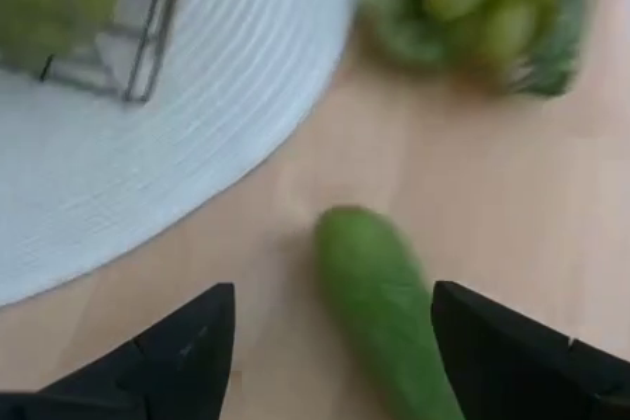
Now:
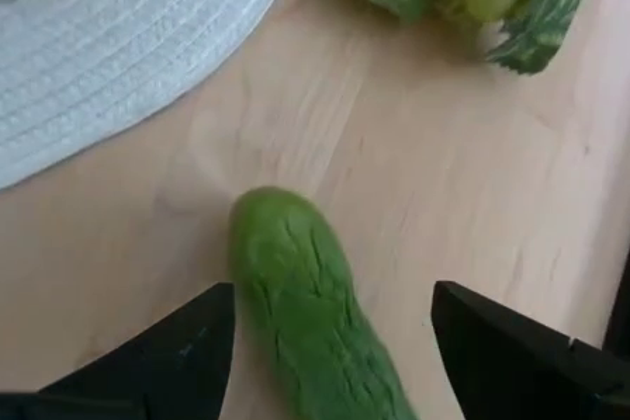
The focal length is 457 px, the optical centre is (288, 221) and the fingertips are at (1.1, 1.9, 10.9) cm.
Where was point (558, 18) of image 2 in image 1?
[569, 48]
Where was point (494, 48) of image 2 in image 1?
[519, 81]
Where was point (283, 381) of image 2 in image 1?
[374, 365]
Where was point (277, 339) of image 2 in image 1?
[365, 328]
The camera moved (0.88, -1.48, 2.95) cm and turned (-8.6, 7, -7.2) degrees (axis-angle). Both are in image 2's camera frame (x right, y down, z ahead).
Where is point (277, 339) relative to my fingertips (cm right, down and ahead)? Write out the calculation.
In image 1: (365, 328)
Lens distortion: small
With the camera's turn undone = (365, 328) rotated by (8.6, -7, 7.2) degrees = (298, 262)
Parallax in y = 262 - 339 = -77 px
Pixels from centre = 262 - 221 = 41 px
Depth = (focal length * move down - pixels from centre * move ahead) / parallax = (457 * (-1.48) - 41 * 2.95) / (-77) = (-676.36 - 120.95) / (-77) = -797.31 / (-77) = 10.4 cm
Right of the camera = (x - centre x) * depth / focal length = (277 - 288) * 10.4 / 457 = -0.3 cm
Down from the camera = (y - centre y) * depth / focal length = (339 - 221) * 10.4 / 457 = 2.7 cm
Offset = (right, down, depth) - fingertips = (-0.3, 2.7, 10.4) - (1.1, 1.9, 10.9) = (-1.4, 0.8, -0.5) cm
Between the fingers? yes
